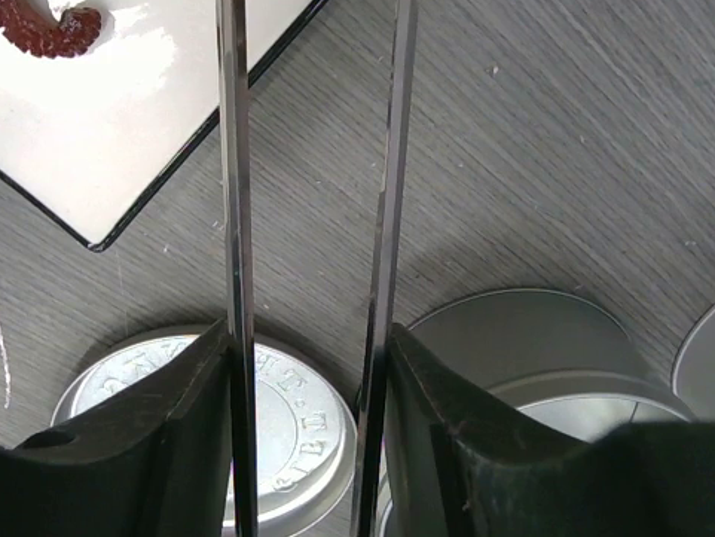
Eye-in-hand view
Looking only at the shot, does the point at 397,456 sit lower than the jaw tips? Yes.
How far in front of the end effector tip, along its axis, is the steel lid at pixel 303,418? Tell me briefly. Something like 36 millimeters.
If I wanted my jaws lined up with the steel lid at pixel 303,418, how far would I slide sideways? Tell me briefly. I'd say 4 millimeters to the left.
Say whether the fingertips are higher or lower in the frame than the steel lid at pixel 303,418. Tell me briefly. In the frame, the fingertips appear higher than the steel lid at pixel 303,418.
